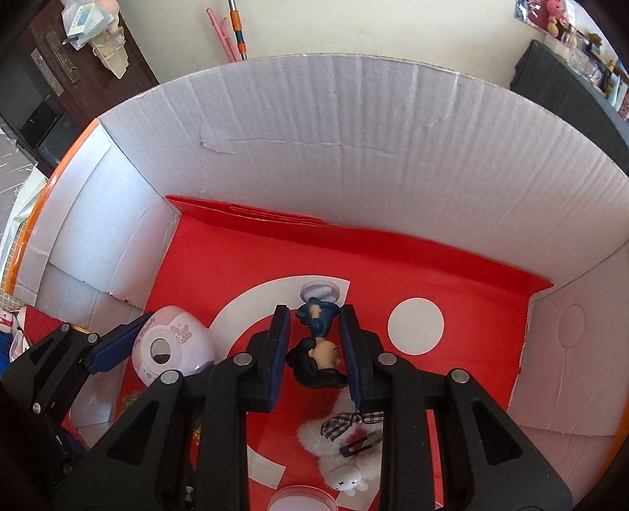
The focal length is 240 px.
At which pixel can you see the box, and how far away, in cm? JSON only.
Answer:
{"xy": [354, 157], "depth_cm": 7.9}

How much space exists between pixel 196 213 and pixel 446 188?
0.490 feet

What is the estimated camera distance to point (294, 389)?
11.6cm

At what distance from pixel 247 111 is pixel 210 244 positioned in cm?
10.7

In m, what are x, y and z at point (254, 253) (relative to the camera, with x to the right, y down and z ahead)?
(-0.036, 0.001, 0.150)

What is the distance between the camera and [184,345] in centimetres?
10.1

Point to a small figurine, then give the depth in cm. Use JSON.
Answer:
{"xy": [320, 350], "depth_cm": 10.2}

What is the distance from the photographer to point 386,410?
6.3cm

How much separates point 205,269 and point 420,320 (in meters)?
0.138

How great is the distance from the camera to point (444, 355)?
110 millimetres

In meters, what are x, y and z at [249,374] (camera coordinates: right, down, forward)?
(-0.022, 0.042, 0.073)

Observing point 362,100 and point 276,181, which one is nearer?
point 362,100

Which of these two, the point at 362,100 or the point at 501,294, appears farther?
the point at 501,294

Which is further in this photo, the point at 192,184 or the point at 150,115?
the point at 192,184

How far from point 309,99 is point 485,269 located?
0.115 meters

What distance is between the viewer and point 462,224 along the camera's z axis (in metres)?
0.087

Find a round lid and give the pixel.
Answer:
[303, 499]

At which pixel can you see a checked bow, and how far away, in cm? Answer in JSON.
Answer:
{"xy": [337, 426], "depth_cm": 9.4}

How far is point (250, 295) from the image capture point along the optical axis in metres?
0.141

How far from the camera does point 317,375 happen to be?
0.313 feet

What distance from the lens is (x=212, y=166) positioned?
10.5 centimetres
